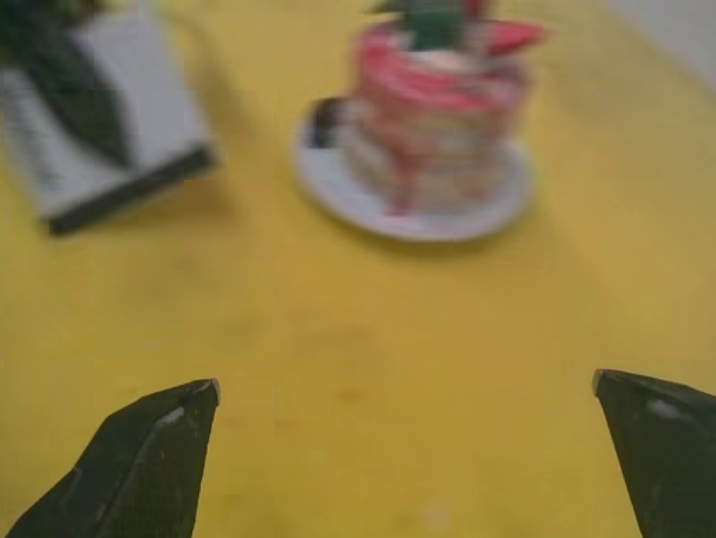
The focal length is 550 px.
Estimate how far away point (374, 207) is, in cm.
25.3
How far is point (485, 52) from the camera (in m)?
0.227
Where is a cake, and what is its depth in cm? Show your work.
Pixel: (437, 97)
Edge pixels: (353, 87), (515, 125)
Apparent size = sqrt((515 - 353)**2 + (125 - 87)**2) = 166 px
Real size ~ 7.2 cm
Depth = focal length * real size / apparent size = 550 * 7.2 / 166 = 23.9 cm
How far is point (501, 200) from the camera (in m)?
0.261
